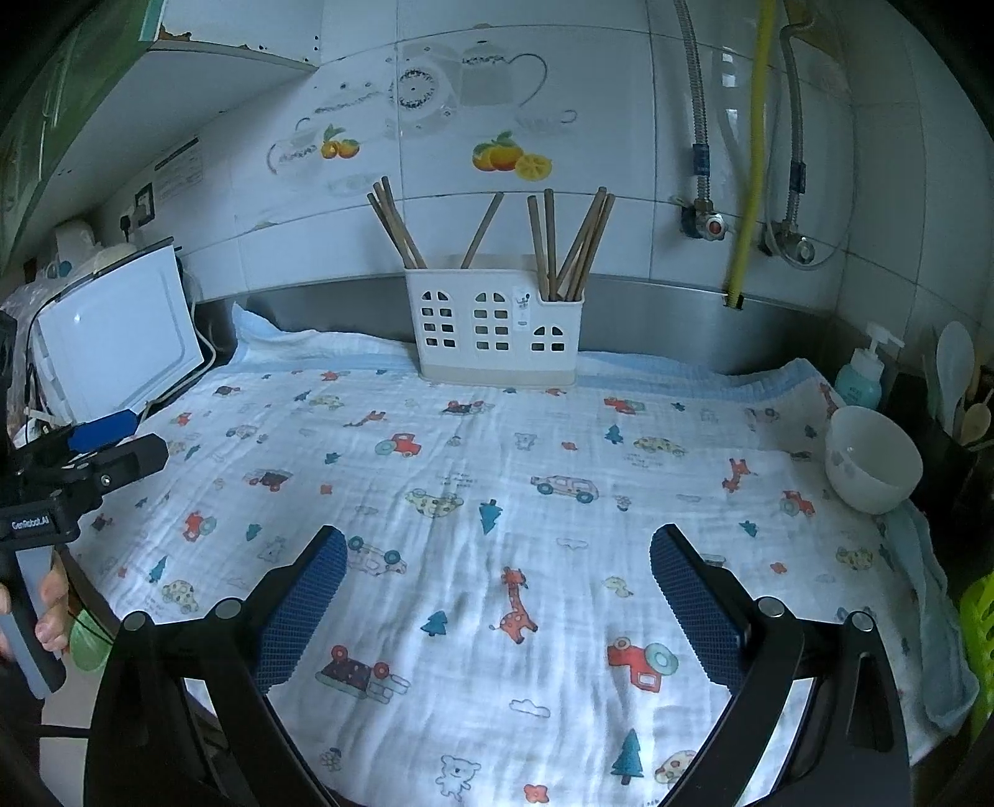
[INFO] the white utensil holder at x=484, y=326_width: 188 mm
[INFO] distance the yellow hose at x=730, y=301 to the cartoon-print cloth at x=498, y=648: 482 mm
[INFO] camera-nearest of the white utensil holder at x=484, y=326 and the cartoon-print cloth at x=498, y=648: the cartoon-print cloth
[INFO] the yellow hose at x=730, y=301 depth from viewpoint: 421 mm
